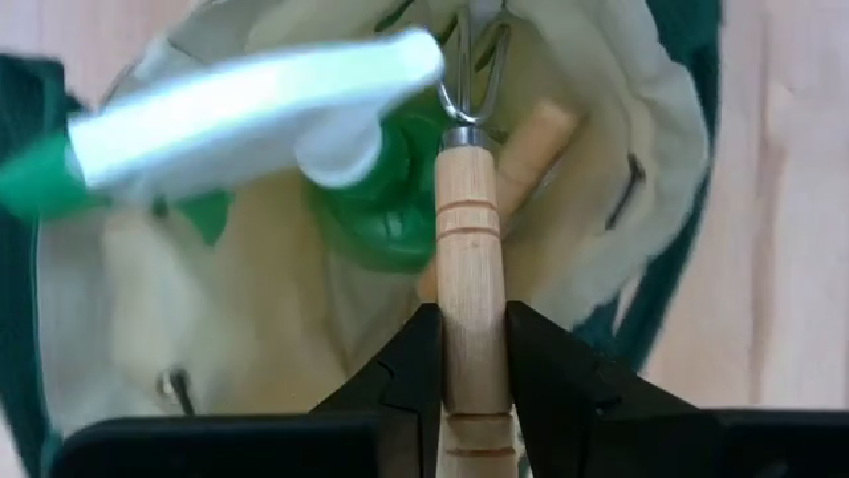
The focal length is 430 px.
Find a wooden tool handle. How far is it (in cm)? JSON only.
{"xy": [479, 456], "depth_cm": 9.0}
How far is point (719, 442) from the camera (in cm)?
3.5
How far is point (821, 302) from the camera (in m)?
0.231
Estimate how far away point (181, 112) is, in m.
0.095
